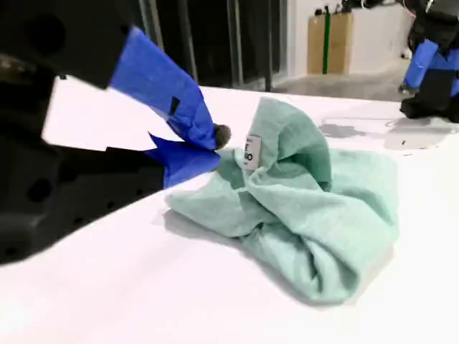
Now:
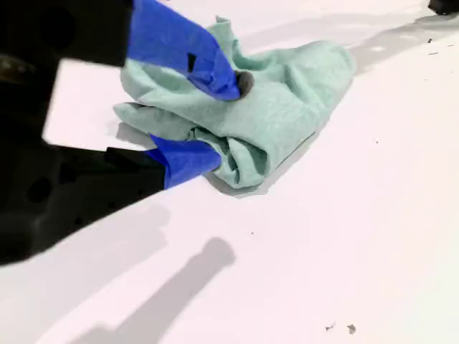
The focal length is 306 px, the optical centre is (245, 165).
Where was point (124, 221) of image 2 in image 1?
[141, 290]
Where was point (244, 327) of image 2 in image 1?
out of view
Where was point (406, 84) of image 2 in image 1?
[415, 156]
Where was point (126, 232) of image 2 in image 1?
[142, 302]
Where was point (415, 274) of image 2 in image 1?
out of view
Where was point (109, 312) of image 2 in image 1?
out of view
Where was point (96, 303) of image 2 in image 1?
out of view
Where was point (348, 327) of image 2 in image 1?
out of view
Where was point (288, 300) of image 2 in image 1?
out of view
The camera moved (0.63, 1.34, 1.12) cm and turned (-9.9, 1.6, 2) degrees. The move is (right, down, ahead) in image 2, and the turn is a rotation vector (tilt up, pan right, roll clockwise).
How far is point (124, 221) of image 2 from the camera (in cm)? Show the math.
Same point in image 1: (141, 290)
Lens distortion: too large to triangulate
Depth by eye ≈ 17.1 cm
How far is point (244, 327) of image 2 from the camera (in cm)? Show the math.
Same point in image 1: out of view, so can't triangulate
Depth by eye ≈ 12.0 cm
